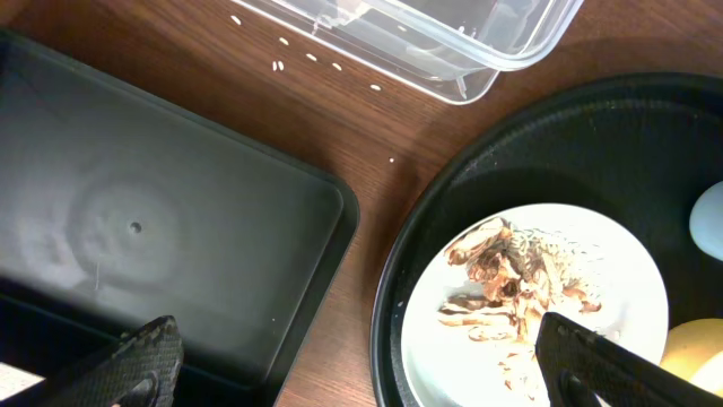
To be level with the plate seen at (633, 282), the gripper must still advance 5.4 in.
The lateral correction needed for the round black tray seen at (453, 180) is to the right.
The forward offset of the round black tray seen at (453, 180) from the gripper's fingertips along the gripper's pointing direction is 6.2 in.
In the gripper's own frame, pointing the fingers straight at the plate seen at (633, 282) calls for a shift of 7.6 in to the right and 3.6 in down.
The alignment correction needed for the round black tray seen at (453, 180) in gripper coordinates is 2.4 in to the right and 0.9 in down.
